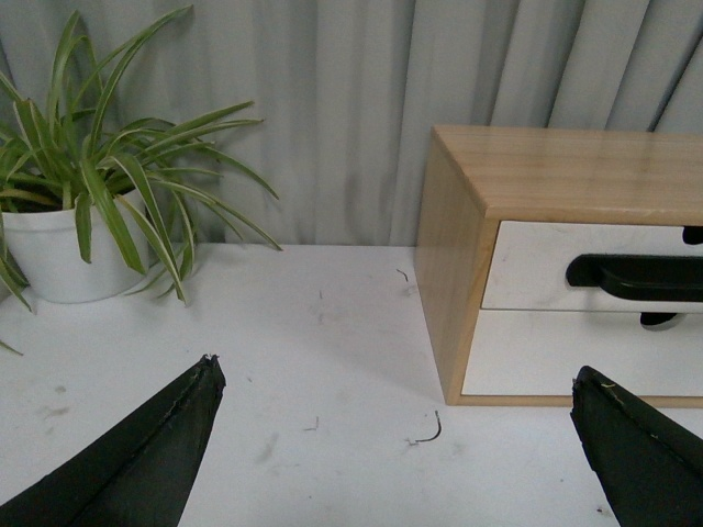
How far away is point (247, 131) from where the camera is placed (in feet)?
1.95

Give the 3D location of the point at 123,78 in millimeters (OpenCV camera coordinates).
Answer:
(-291, -244, 554)

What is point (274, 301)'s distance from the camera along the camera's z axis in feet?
1.86

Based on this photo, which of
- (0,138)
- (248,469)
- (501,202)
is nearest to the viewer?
(501,202)

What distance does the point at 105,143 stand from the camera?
54.7 cm

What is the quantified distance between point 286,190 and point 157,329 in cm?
26.8

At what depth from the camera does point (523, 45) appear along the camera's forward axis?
1.743 feet

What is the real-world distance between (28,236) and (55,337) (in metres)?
0.12

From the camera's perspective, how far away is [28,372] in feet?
1.47

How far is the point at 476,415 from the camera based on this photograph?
0.41m

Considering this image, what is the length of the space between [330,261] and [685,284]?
437 millimetres

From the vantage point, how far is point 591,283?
1.139ft

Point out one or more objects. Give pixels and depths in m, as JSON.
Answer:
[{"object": "potted plant", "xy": [100, 187], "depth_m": 0.456}]

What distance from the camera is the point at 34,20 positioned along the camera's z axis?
1.694 feet

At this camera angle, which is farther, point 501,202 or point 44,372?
point 44,372

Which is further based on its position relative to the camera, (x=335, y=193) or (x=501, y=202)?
(x=335, y=193)

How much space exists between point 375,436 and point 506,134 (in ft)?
1.22

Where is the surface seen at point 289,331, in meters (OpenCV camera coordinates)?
(-0.073, 0.072, 0.516)
